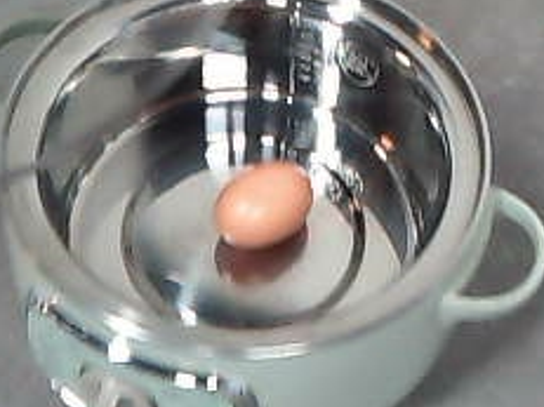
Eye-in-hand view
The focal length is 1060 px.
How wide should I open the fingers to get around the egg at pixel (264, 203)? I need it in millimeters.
51 millimeters
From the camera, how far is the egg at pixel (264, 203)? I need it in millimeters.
547 millimeters
